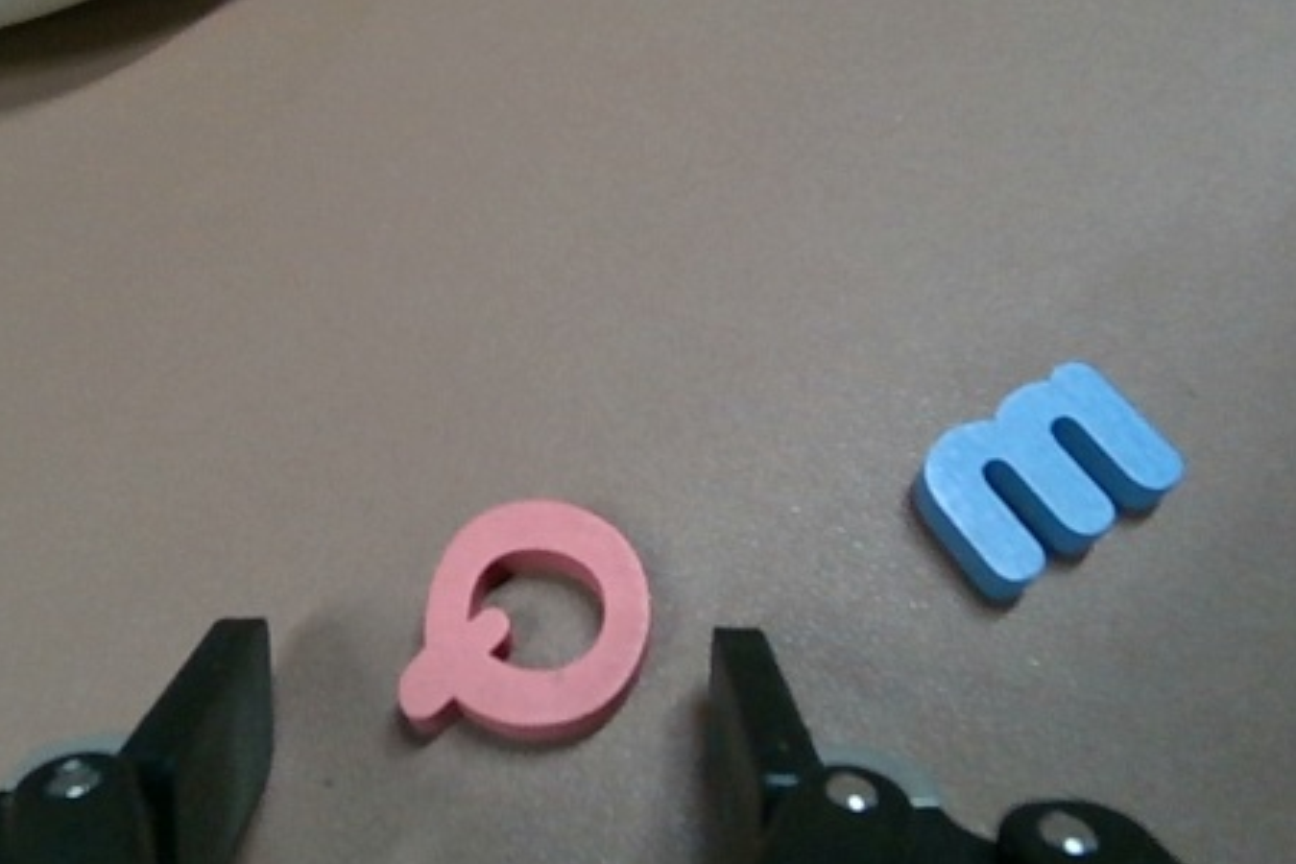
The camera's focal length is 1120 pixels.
(1) Estimate depth: the blue m-shaped letter.
(1) 6.5 inches
(2) 3.4 inches
Solution: 1
(2) Give your best guess for how wide the blue m-shaped letter is.
(1) 0.9 inches
(2) 0.5 inches
Solution: 1
